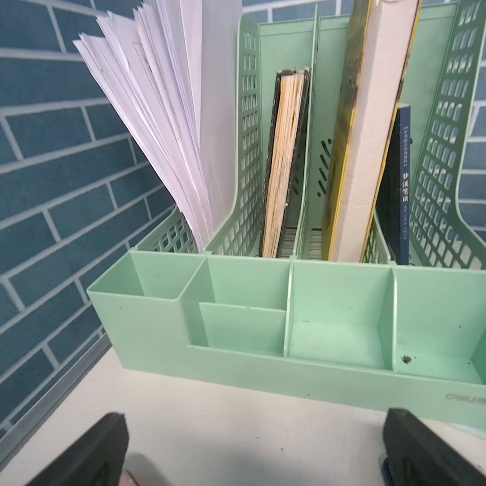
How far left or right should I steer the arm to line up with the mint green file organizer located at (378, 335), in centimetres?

10.8 centimetres right

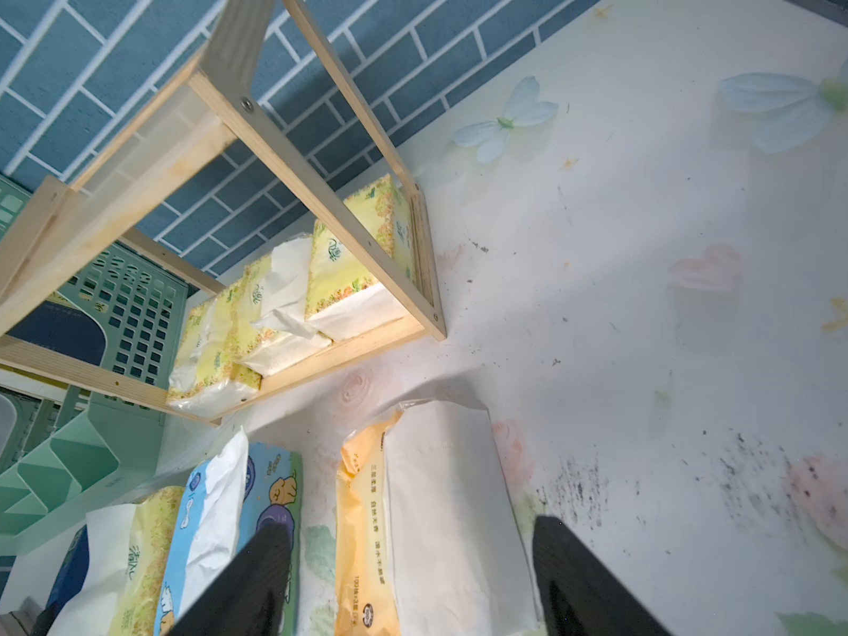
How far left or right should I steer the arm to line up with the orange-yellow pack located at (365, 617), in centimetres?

2.3 centimetres left

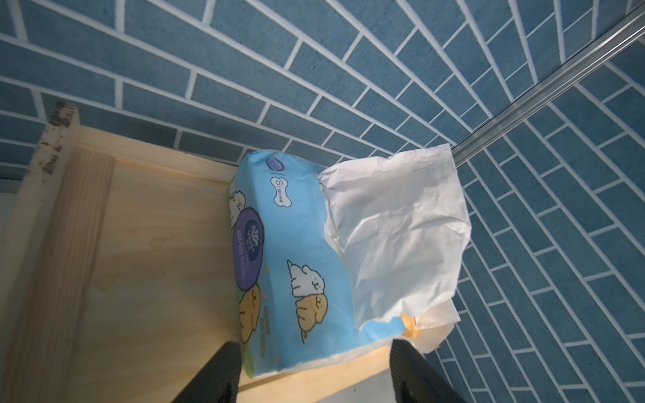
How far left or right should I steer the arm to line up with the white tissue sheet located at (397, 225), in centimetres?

5.6 centimetres right

